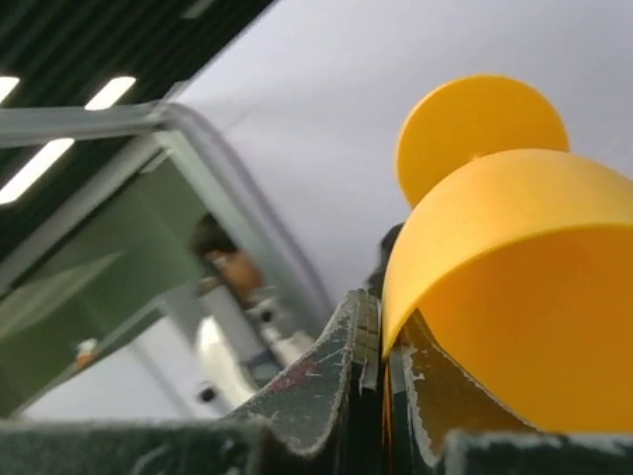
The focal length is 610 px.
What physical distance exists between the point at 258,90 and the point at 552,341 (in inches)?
30.59

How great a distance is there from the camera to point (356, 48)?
81.9 centimetres

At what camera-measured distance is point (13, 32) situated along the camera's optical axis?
95.53 inches

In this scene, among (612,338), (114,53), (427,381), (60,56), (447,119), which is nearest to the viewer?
(427,381)

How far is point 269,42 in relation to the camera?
0.86 metres

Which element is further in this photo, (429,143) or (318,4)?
(318,4)

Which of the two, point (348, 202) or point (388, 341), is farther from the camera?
point (348, 202)

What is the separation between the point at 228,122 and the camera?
91.7 cm

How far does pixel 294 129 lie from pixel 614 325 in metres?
0.76

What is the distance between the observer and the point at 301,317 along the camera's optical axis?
905mm

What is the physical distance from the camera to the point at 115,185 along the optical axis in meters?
4.10

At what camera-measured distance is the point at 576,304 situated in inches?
6.32

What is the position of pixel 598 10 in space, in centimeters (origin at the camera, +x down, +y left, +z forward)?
(-28.0, -34.8, 69.7)

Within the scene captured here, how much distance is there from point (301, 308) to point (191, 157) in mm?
277

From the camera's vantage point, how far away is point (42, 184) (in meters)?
3.84

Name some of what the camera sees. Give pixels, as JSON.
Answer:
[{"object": "orange wine glass", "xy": [590, 299]}]

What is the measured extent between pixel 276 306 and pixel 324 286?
0.251ft

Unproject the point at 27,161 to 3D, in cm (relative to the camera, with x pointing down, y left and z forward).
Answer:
(-41.9, 156.5, 353.8)
